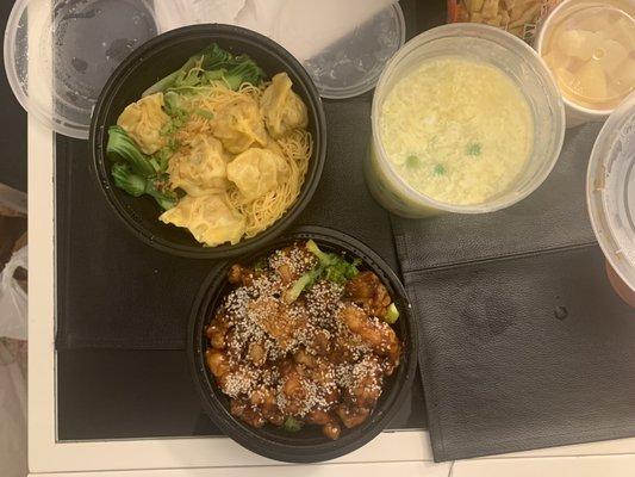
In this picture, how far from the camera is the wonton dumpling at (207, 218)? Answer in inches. Depth: 29.8 in.
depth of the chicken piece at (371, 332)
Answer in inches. It's 29.5 in away.
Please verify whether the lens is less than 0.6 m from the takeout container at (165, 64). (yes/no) No.
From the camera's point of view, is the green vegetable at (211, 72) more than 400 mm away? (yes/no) Yes.
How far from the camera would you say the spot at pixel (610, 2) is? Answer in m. 0.791 m or so.
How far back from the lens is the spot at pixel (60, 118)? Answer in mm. Roughly 806 mm from the viewpoint.
